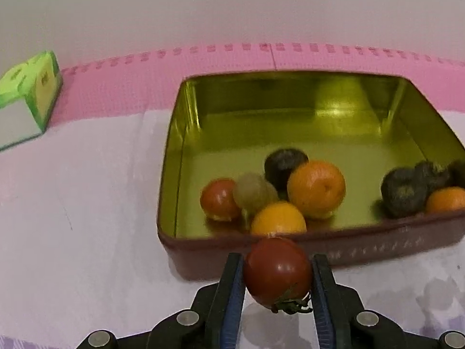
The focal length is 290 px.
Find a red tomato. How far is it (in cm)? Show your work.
Location: (216, 201)
Endpoints: (214, 180), (224, 221)
Size in the image = sqrt((224 - 214)^2 + (221 - 180)^2) = 42 px
Real size: about 2.9 cm
Distance from the camera = focal length * real size / size in the image = 290 * 2.9 / 42 = 20.0 cm
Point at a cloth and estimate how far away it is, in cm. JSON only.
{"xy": [32, 246], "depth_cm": 18.3}
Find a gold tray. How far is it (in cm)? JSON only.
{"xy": [371, 125], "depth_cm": 29.8}
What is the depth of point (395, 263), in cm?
19.7
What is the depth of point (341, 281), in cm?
18.8
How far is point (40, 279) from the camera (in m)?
0.166
